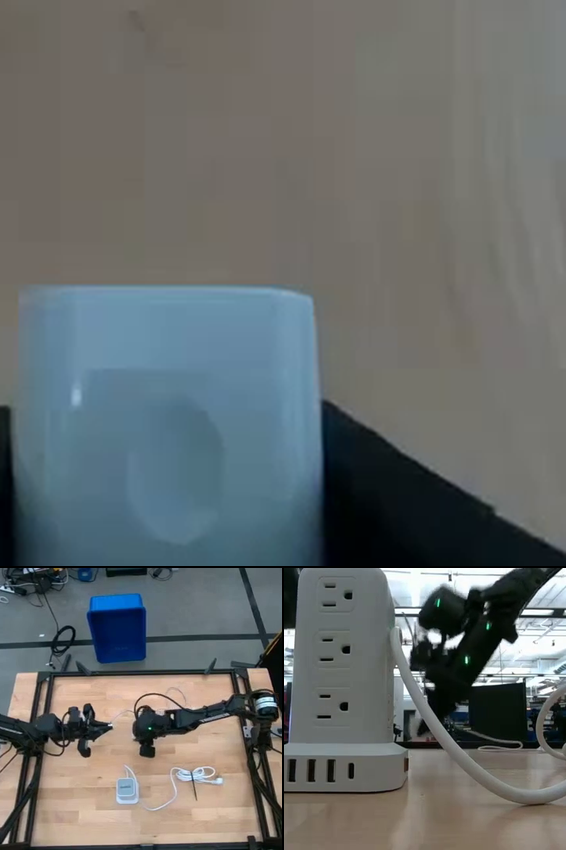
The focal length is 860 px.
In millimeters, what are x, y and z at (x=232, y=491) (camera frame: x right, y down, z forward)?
(-5, 20, 81)

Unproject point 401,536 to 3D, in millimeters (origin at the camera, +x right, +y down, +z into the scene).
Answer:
(9, 21, 74)

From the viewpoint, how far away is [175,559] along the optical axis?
0.078m

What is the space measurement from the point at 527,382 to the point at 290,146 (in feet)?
0.239

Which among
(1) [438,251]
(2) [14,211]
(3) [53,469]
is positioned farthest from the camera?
(1) [438,251]

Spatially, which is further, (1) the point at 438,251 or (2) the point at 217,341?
(1) the point at 438,251

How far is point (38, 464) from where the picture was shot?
7.8 centimetres

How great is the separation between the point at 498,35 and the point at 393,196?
5.6cm

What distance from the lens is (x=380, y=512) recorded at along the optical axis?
0.078m

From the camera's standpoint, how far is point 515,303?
0.674ft

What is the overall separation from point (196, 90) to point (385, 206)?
0.051 metres

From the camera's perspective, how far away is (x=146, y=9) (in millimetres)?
205

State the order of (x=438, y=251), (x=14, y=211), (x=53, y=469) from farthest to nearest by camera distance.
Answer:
(x=438, y=251) > (x=14, y=211) > (x=53, y=469)

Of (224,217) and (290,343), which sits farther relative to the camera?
(224,217)

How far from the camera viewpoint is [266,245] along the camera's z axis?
193mm

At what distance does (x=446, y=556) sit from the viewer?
70 mm

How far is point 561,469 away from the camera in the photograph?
19.5cm

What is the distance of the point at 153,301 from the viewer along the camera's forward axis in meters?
0.085

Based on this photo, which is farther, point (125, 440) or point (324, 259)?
point (324, 259)

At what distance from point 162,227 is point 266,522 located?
113mm

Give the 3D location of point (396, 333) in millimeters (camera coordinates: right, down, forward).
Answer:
(23, 11, 195)

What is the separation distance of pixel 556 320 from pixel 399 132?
55 millimetres
